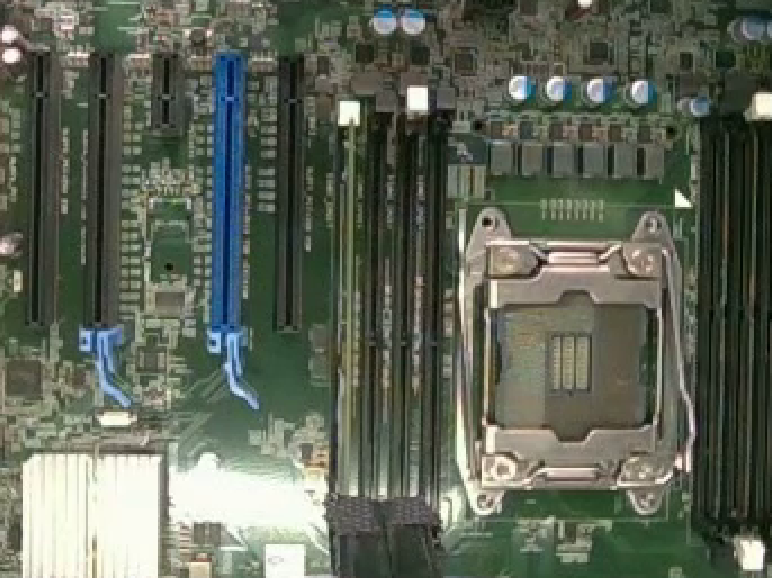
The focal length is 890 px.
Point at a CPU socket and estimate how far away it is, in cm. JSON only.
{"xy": [575, 381], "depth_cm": 30.0}
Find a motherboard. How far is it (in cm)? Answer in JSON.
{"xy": [271, 228], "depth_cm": 29.8}
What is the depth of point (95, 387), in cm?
29.6
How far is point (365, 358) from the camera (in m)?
0.297
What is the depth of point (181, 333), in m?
0.297
